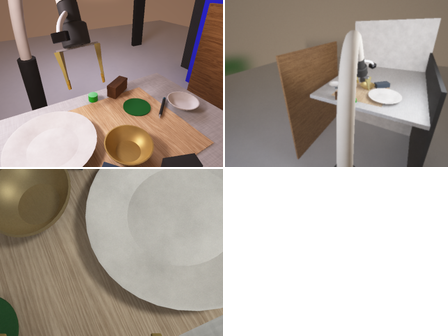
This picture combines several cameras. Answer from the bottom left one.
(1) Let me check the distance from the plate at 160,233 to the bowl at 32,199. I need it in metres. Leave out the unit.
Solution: 0.182
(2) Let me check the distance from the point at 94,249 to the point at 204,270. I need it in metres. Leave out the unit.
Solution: 0.121
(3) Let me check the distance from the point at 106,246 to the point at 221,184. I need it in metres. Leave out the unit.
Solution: 0.154
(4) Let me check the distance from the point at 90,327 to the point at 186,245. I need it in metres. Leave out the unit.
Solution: 0.143
